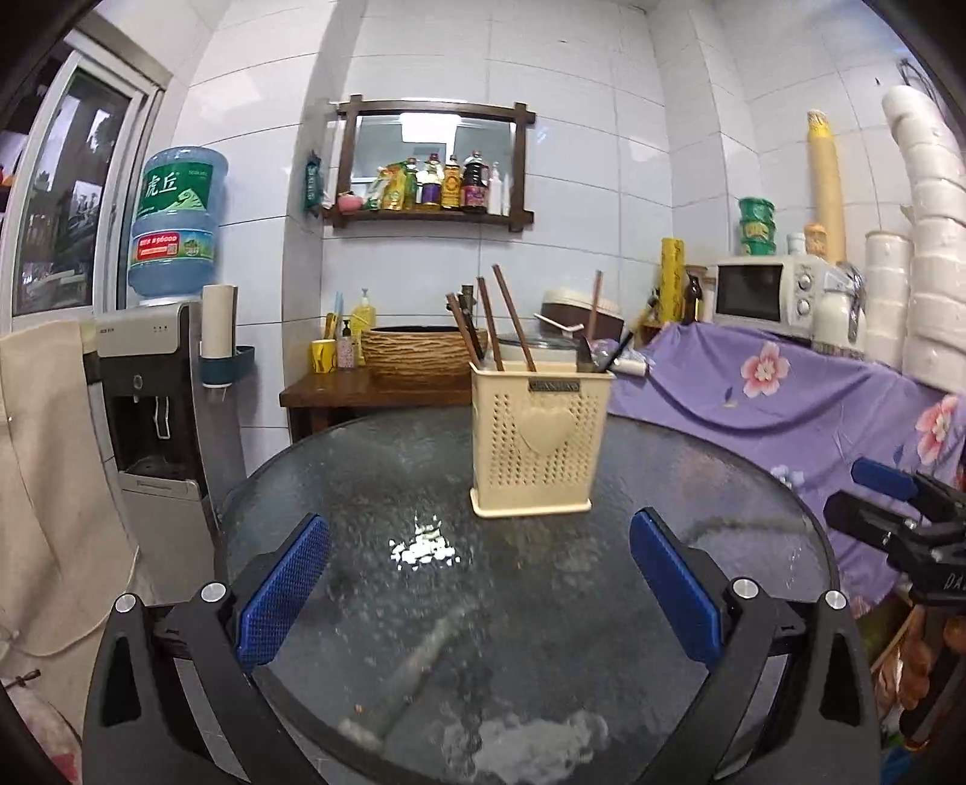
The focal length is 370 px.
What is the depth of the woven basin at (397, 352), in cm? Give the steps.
Physical size ≈ 14.6 cm
Opposite edges: (415, 326), (415, 381)
Apparent size = 381 - 326 = 55 px
Distance from the camera = focal length · physical size / apparent size = 370 · 14.6 / 55 = 98.2 cm
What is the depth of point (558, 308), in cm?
119.3
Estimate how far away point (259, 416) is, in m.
0.93
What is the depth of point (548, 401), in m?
0.35
